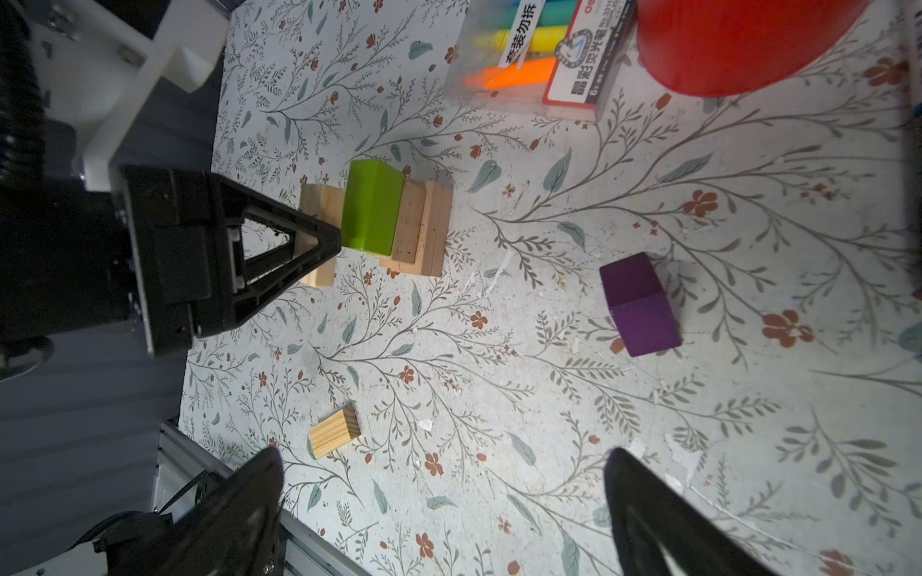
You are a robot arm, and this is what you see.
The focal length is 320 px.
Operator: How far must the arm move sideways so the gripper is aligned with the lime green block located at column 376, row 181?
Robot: 4.5 cm to the left
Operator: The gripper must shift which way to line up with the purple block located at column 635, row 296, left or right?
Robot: Right
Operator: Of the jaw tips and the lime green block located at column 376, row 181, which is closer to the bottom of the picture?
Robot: The jaw tips
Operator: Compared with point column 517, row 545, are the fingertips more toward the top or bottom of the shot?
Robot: Top
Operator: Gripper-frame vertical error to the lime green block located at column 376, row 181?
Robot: 4.4 cm up
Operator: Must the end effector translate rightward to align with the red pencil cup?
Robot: Yes
